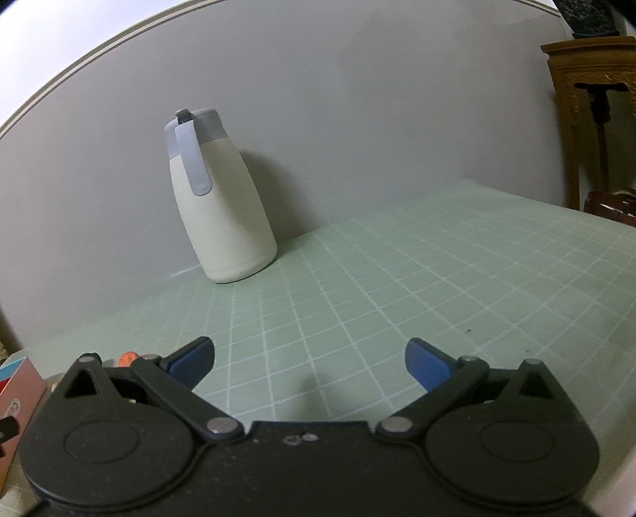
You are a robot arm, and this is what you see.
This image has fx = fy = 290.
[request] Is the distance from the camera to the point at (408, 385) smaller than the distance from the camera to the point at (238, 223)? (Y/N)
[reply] Y
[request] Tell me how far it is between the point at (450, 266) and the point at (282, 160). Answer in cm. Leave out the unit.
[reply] 36.2
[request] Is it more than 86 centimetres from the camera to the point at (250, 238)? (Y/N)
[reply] N
